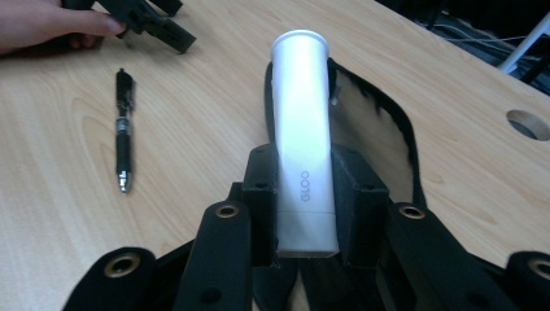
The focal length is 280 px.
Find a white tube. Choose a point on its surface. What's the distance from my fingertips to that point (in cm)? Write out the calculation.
Where the fingertips would meet: pixel (296, 171), depth ≈ 11.2 cm
White tube: pixel (300, 115), depth ≈ 11.4 cm
Forward = object depth − fingertip depth = 11.4 − 11.2 = 0.2 cm
Right of the fingertips ≈ 0.2 cm
Down from the fingertips ≈ -2.2 cm
Straight-line distance = √(forward² + right² + down²) = √(0.2² + 0.2² + (-2.2)²) = 2.2 cm
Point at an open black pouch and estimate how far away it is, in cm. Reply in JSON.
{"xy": [382, 122], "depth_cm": 21.1}
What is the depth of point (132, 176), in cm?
22.4
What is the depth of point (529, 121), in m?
0.343
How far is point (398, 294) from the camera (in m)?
0.064
